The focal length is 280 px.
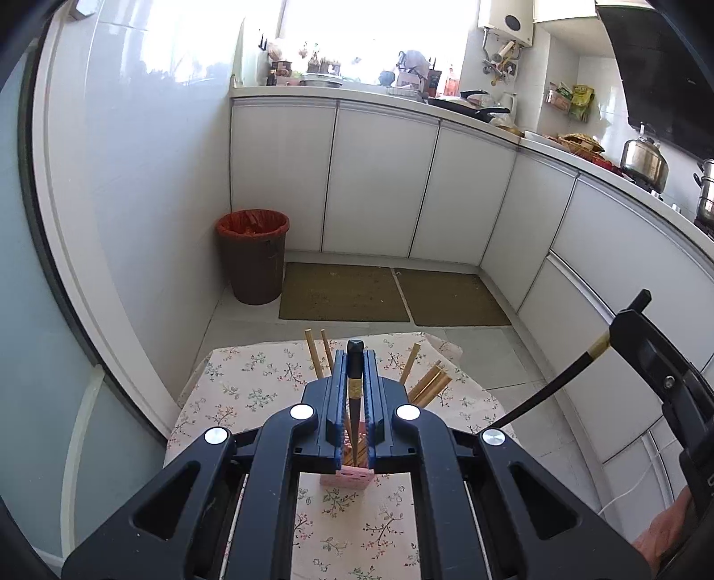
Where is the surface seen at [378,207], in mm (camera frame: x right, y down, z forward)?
(89, -349, 1104)

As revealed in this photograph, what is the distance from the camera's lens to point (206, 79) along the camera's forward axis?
0.524m

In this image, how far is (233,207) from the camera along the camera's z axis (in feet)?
3.367

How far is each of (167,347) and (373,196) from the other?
913 millimetres

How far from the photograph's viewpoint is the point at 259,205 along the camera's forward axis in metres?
1.040

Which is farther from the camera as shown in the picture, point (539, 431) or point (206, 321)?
point (206, 321)

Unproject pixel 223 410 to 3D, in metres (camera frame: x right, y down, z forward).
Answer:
(-0.226, 0.201, 0.395)

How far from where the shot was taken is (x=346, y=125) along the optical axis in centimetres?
88.2

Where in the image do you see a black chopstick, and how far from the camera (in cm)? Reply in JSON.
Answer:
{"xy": [354, 401], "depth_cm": 12.1}

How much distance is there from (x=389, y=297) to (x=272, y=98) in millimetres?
923

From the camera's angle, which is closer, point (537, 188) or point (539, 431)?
point (539, 431)

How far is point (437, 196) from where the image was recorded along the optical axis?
1092mm

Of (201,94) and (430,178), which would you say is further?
(430,178)

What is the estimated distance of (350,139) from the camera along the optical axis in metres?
0.918

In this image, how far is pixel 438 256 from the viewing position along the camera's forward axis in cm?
128.9

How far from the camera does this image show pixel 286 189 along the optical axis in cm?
101.1

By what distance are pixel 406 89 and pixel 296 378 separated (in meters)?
1.455

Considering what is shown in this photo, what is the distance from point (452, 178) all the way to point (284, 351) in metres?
0.965
